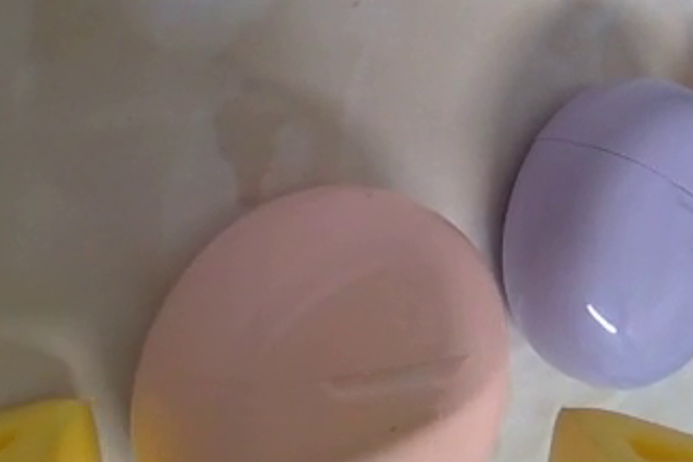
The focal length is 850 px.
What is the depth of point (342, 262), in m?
0.094
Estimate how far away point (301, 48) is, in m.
0.107
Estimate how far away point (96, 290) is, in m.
0.094
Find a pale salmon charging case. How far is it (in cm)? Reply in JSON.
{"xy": [322, 383], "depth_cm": 9.0}
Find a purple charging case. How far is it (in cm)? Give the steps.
Pixel: (624, 227)
Edges: (583, 378), (668, 83)
Size in pixels = √((668 - 583)² + (378 - 83)²) = 307 px
Actual size ≈ 4.7 cm
Depth = focal length · actual size / size in pixels = 850 · 4.7 / 307 = 13.0 cm
